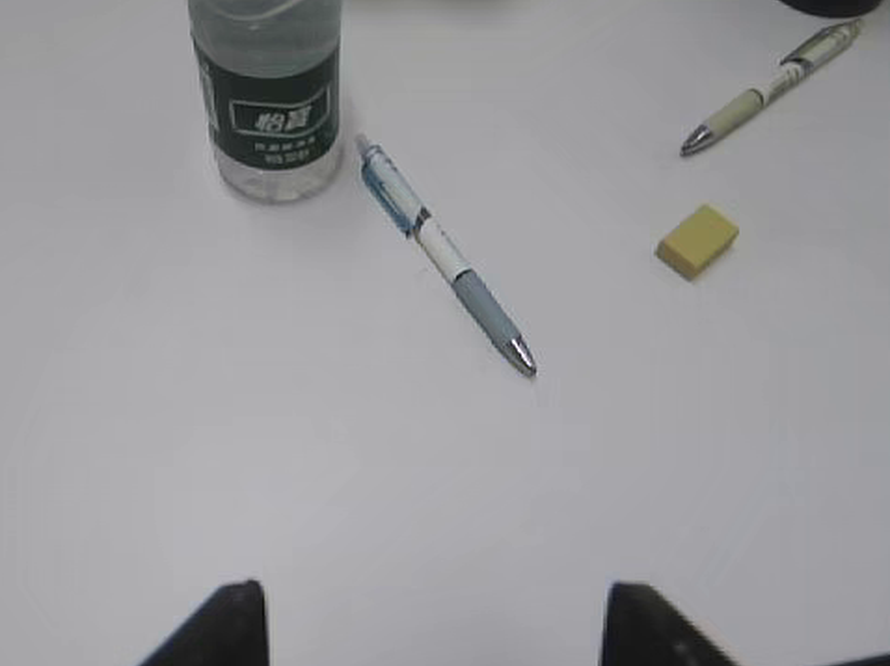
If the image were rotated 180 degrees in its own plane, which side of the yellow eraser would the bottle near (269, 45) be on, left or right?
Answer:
Right.
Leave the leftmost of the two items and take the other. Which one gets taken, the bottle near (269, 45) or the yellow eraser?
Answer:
The yellow eraser.
